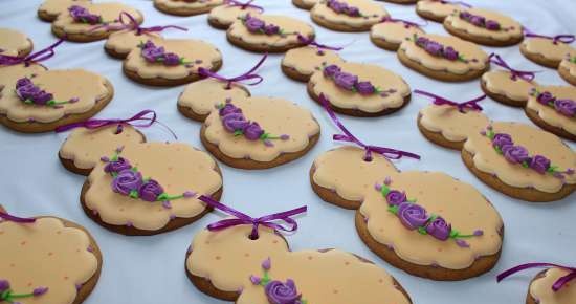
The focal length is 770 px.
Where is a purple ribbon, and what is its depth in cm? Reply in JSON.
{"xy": [105, 123], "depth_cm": 36.6}
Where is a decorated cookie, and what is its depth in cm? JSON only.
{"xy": [150, 188], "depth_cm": 32.0}
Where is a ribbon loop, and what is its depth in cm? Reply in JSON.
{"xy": [253, 221], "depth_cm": 31.4}
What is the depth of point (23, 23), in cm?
47.6
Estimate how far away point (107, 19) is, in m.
0.471
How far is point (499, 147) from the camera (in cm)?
36.9
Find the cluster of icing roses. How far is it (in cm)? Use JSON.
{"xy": [420, 216], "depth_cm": 31.8}
